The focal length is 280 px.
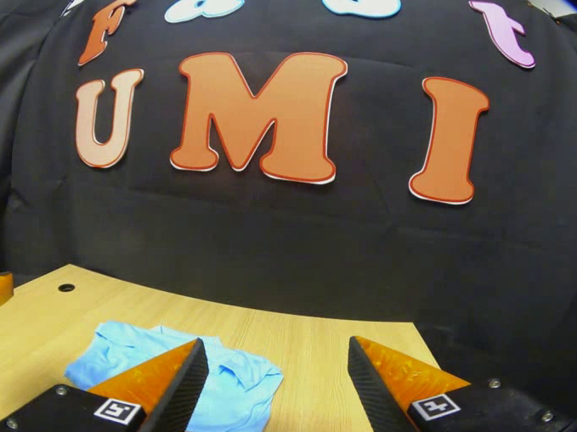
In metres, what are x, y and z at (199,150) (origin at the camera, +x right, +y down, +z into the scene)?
(-0.186, -0.158, 0.540)

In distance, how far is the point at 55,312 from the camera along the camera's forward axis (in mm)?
418

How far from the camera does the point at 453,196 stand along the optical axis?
0.513m

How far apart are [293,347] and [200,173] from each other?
1.511ft

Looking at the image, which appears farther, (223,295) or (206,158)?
(223,295)

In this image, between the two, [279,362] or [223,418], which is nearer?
[223,418]

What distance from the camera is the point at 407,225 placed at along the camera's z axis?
1.790 feet

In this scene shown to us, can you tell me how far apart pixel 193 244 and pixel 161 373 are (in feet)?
1.771

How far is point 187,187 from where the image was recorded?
57.0cm

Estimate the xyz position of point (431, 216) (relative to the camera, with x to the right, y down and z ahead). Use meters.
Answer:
(0.308, -0.003, 0.533)

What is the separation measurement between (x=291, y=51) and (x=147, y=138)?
0.383 m

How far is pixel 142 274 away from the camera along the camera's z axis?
2.145 ft

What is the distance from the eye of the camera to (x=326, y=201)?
1.802 ft

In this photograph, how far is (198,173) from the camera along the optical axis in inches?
21.96

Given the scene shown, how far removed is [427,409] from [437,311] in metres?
0.674

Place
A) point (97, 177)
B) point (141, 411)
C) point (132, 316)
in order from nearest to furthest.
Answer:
point (141, 411) < point (132, 316) < point (97, 177)

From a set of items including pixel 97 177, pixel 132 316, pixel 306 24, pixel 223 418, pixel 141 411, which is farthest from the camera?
pixel 97 177

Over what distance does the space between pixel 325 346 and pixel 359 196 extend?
0.363 m

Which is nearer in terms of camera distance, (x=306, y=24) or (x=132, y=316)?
(x=306, y=24)

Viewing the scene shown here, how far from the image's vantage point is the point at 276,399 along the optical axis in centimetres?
34.3

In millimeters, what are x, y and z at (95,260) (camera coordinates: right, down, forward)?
(-574, 147, 659)

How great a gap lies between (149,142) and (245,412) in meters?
0.631

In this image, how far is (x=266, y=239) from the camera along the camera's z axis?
58.8 cm
